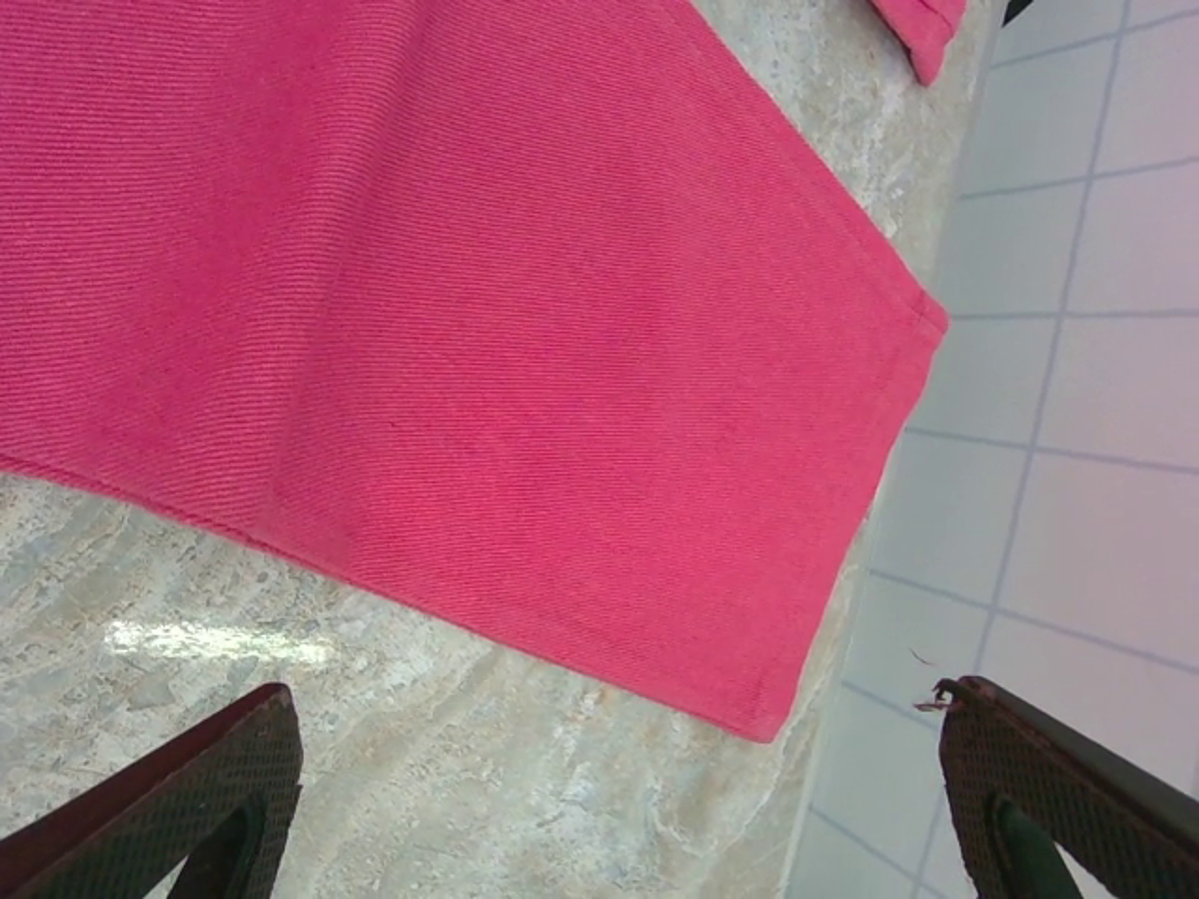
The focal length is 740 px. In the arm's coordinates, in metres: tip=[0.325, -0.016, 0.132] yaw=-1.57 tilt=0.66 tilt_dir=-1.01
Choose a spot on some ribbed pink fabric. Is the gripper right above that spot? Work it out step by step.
Ribbed pink fabric: at (476, 308)
Going straight down, the gripper lands at: (364, 535)
Error right in the picture ≈ 0.036 m
Error up in the picture ≈ 0.061 m
Picture right, in the arm's axes = (cos(yaw), sin(yaw)) = (cos(-1.57), sin(-1.57)) = (0.001, -1.000)
Picture up, in the arm's axes = (-sin(yaw), cos(yaw)) = (1.000, 0.001)
Move = error right × picture right + error up × picture up = 0.036 × (0.001, -1.000) + 0.061 × (1.000, 0.001) = (0.061, -0.036) m
Target = tip + move = (0.325, -0.016) + (0.061, -0.036) = (0.386, -0.052) m
Length of the move = √(0.061² + (-0.036)²) = 0.071 m
Lined up (within 0.02 m)? 0.071 ≥ 0.02, so no
